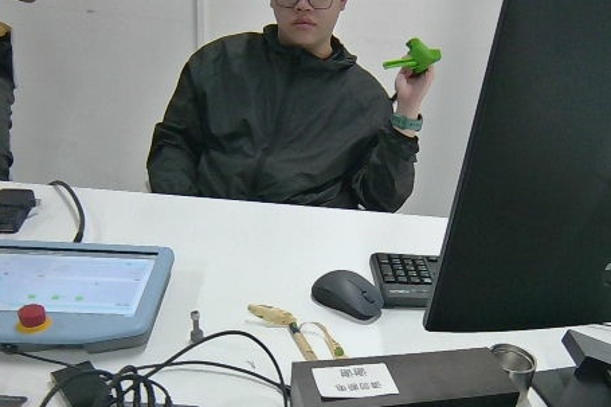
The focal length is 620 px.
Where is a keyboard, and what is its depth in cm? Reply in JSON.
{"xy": [403, 278], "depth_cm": 92.2}
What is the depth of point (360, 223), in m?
1.110
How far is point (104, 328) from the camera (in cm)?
71.9
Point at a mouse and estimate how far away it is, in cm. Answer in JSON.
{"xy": [344, 292], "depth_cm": 85.4}
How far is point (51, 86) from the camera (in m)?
2.180
